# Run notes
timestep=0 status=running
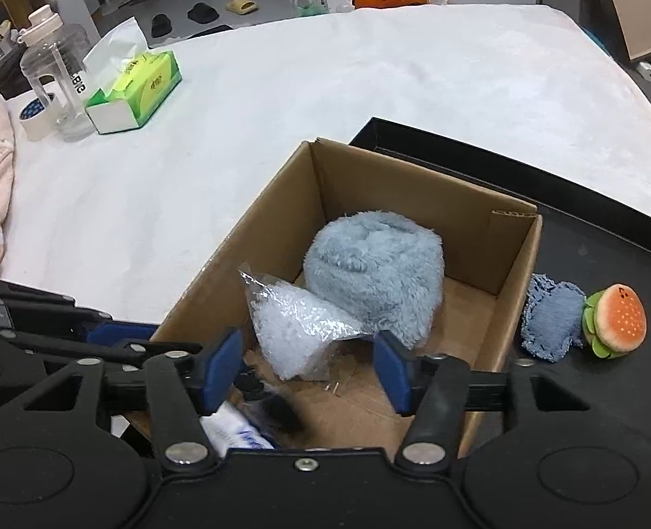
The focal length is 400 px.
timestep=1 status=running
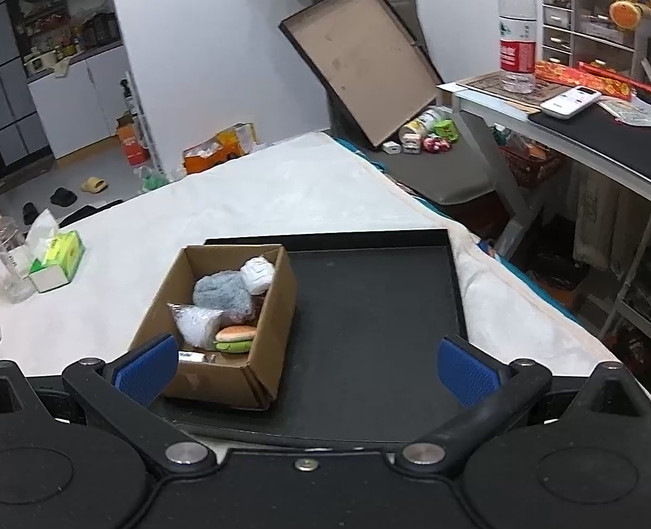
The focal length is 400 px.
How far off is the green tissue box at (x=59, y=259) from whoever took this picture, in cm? Looks like 70.9cm.
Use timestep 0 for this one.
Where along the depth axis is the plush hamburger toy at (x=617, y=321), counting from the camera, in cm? Roughly 22.2cm.
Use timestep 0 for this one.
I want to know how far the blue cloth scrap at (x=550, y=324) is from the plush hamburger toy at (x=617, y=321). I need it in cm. I'd say 5.1cm.
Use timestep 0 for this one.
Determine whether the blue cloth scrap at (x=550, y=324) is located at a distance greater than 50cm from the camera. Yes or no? No
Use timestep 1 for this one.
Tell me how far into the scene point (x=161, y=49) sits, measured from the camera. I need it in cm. It's about 150.4cm away.
